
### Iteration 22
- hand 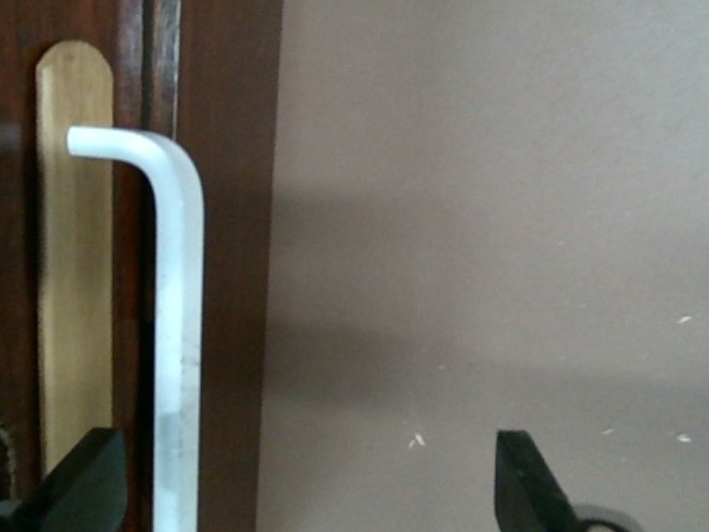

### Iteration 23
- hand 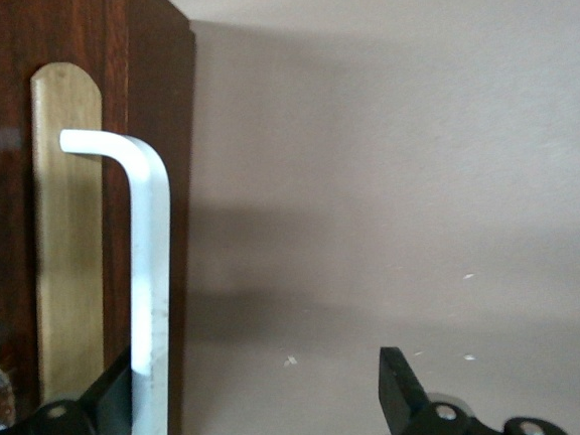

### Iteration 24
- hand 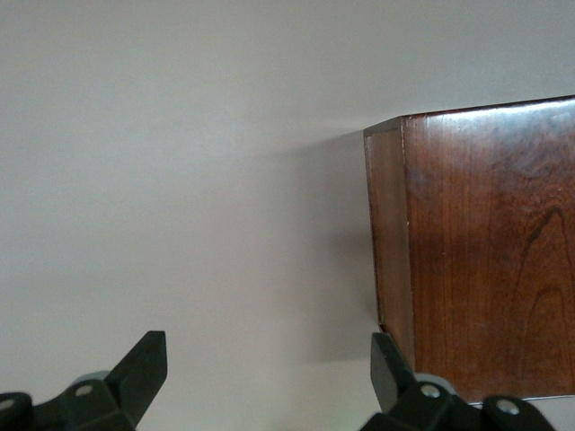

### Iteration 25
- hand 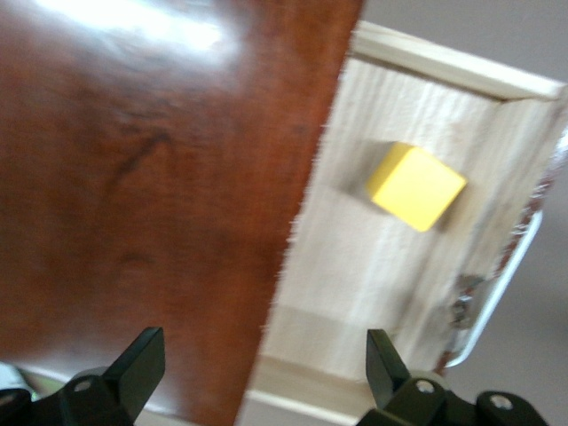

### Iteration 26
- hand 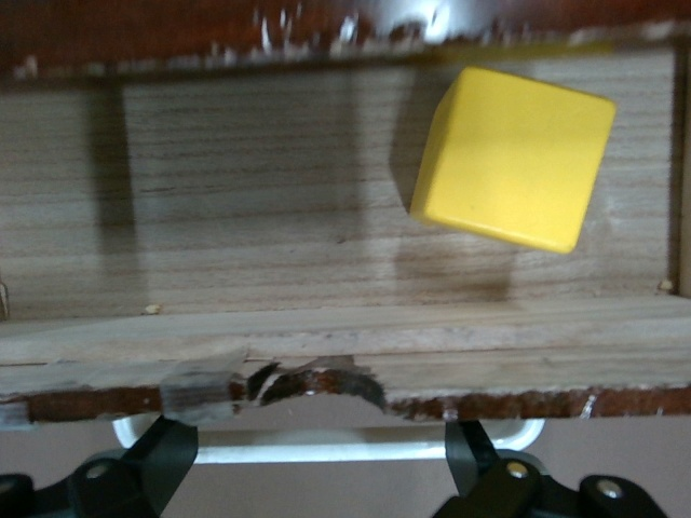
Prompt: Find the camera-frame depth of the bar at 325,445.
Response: 0.183 m

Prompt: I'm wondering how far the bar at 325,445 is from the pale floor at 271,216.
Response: 0.103 m

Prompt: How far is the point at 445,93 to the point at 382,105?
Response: 0.026 m

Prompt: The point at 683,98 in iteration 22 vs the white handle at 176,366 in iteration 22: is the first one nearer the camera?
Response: no

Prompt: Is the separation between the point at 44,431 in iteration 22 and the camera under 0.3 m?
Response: yes

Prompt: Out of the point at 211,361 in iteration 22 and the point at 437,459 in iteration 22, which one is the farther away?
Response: the point at 437,459 in iteration 22

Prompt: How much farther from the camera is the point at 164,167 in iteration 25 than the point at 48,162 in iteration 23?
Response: 0.086 m

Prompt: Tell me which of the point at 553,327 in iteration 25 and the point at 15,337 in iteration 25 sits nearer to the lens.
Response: the point at 15,337 in iteration 25

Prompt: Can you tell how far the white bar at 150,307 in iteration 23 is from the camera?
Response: 0.127 m

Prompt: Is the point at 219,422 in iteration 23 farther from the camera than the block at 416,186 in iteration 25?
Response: yes

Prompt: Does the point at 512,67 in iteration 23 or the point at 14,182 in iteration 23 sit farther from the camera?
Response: the point at 512,67 in iteration 23

